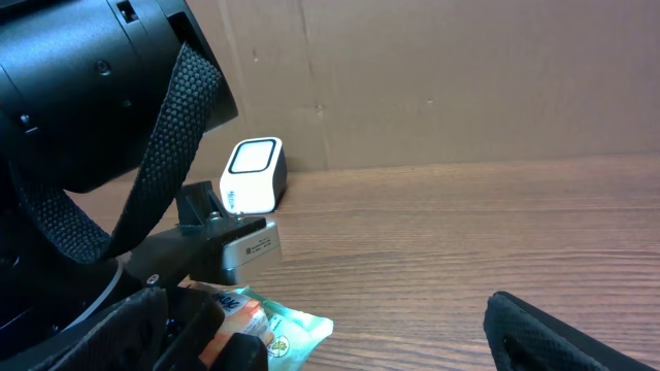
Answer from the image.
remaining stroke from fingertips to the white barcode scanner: 39.9 cm
